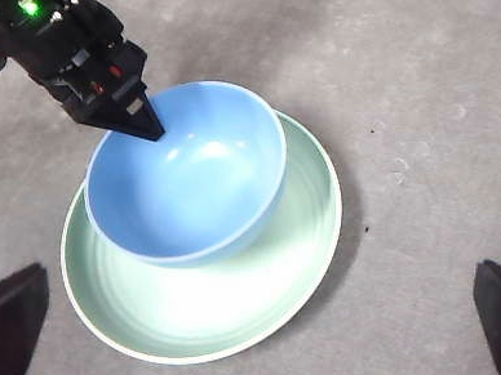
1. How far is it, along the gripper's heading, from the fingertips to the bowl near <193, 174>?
28.2 centimetres.
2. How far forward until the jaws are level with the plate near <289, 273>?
22.8 centimetres.
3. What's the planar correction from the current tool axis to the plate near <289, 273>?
1.9 centimetres to the right and 15.3 centimetres down.
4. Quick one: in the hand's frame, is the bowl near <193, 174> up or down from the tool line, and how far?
10.4 centimetres down.
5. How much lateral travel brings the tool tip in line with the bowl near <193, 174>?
5.0 centimetres to the left.
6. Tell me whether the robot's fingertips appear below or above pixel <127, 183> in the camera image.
Below.
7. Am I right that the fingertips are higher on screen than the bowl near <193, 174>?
No.
